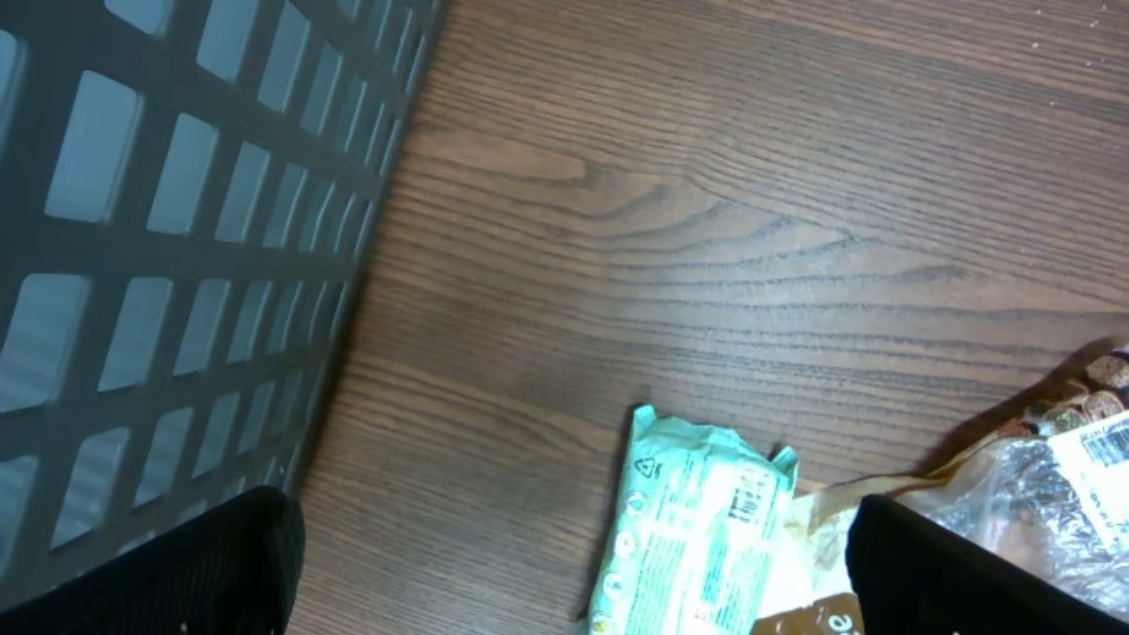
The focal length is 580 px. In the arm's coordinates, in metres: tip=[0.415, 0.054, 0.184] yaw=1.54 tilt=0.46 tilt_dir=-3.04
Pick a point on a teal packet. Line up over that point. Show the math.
Teal packet: at (702, 491)
Where the gripper would land: (588, 388)
Offset right in the picture ≈ 0.053 m
Offset up in the picture ≈ -0.043 m
Picture right, in the arm's axes = (cos(yaw), sin(yaw)) = (cos(1.54), sin(1.54)) = (0.031, 1.000)
Picture up, in the arm's axes = (-sin(yaw), cos(yaw)) = (-1.000, 0.031)
Move = offset right · picture right + offset up · picture up = 0.053 · (0.031, 1.000) + (-0.043) · (-1.000, 0.031) = (0.045, 0.052) m
New position = tip + move = (0.415, 0.054) + (0.045, 0.052) = (0.460, 0.106) m
Length of the move = √(0.045² + 0.052²) = 0.069 m
Lined up before the move (within 0.02 m)? 0.069 ≥ 0.02, so no
